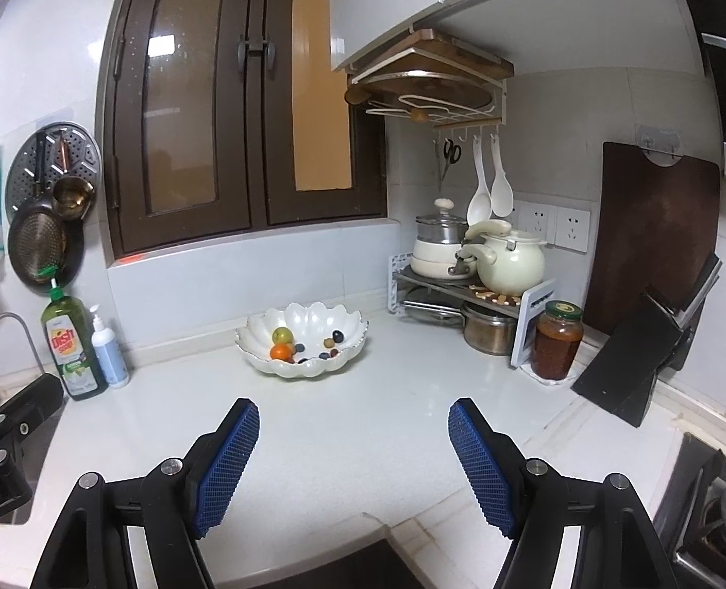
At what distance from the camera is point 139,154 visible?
0.555 metres

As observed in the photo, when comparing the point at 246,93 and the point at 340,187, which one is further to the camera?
the point at 340,187

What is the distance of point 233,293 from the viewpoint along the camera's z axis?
2.323 ft

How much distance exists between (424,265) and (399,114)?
0.368 m

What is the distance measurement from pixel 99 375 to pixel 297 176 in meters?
0.682

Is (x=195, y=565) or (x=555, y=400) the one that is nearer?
(x=195, y=565)

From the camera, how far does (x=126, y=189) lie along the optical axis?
0.561 metres

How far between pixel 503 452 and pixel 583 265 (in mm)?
687

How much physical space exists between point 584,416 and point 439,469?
0.978 feet

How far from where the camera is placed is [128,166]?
1.794 ft

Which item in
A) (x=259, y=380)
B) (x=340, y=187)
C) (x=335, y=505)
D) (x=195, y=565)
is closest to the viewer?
(x=195, y=565)

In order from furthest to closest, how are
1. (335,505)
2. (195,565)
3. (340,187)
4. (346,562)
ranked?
(340,187), (335,505), (346,562), (195,565)

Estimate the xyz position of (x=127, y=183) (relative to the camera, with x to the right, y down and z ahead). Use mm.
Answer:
(-543, -272, 558)

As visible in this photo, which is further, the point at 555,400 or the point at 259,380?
the point at 259,380

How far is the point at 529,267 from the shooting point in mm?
596

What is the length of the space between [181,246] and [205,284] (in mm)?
112

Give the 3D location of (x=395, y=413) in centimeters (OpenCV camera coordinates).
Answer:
(5.5, 19.4, 49.2)

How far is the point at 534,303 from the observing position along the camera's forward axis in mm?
574

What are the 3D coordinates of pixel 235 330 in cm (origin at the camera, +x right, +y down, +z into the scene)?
(-30.6, 8.5, 71.7)

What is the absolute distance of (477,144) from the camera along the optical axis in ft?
2.111

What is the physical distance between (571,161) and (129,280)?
100.5cm

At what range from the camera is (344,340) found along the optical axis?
70.2 centimetres

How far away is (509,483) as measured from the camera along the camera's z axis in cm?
6.4
